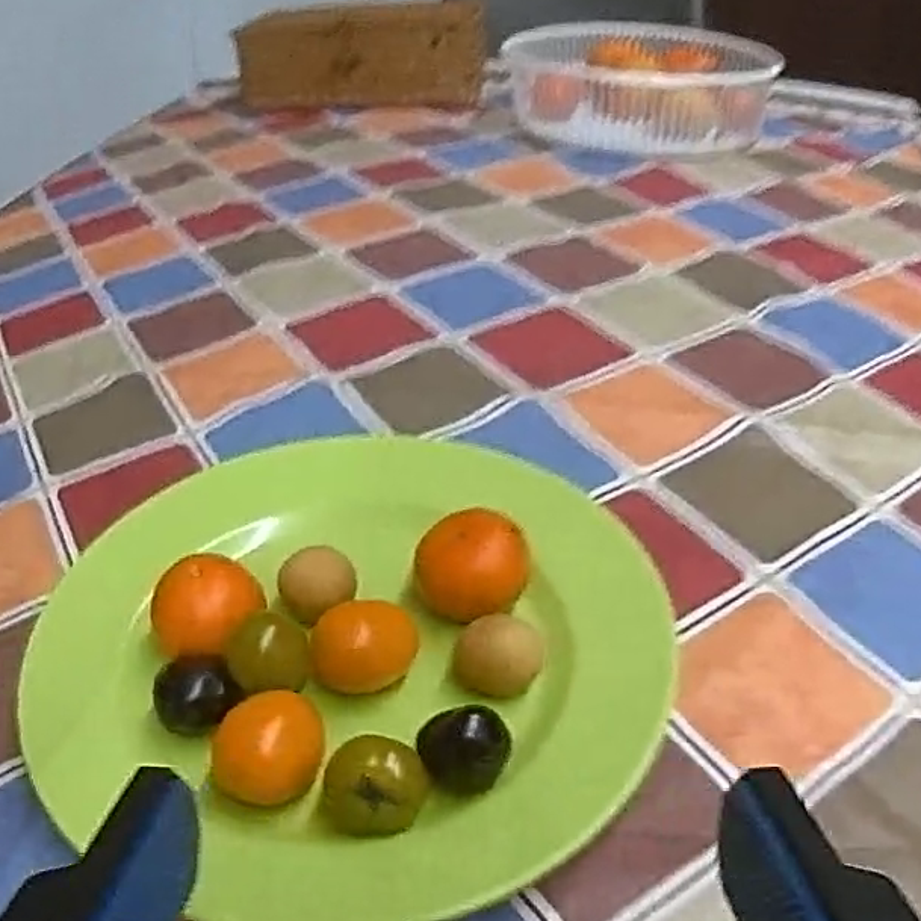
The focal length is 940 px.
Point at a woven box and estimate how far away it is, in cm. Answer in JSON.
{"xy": [348, 53], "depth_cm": 85.6}
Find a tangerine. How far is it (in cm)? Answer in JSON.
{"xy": [272, 743], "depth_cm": 25.7}
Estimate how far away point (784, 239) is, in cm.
59.6
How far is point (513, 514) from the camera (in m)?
0.35
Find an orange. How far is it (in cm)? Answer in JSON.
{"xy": [474, 558], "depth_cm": 30.7}
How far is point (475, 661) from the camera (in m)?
0.29
